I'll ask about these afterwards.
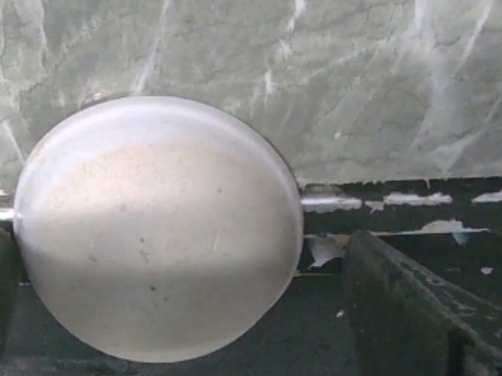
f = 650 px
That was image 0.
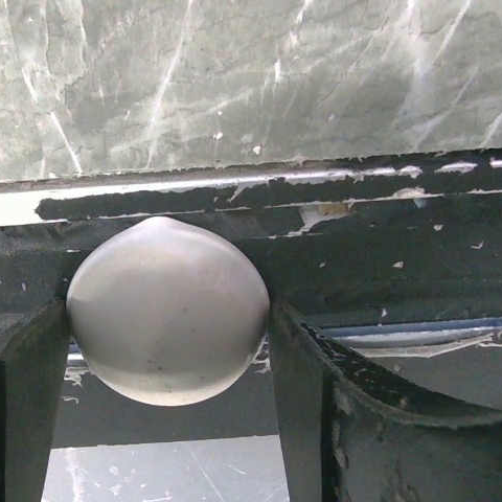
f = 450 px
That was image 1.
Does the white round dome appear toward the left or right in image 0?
left
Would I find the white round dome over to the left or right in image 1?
left
